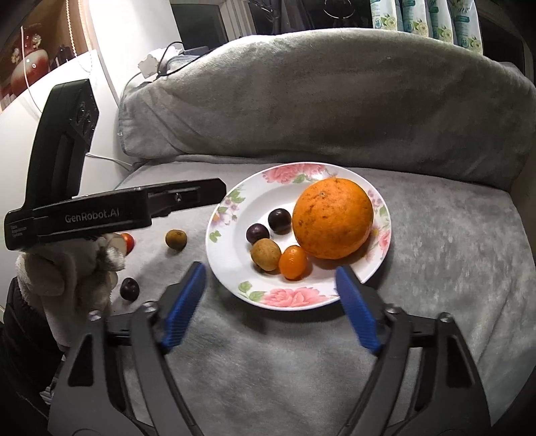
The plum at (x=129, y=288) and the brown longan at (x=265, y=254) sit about seven inches from each other.
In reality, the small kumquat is one inch wide.
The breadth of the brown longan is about one inch.
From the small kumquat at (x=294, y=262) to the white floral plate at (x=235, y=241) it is three inches.
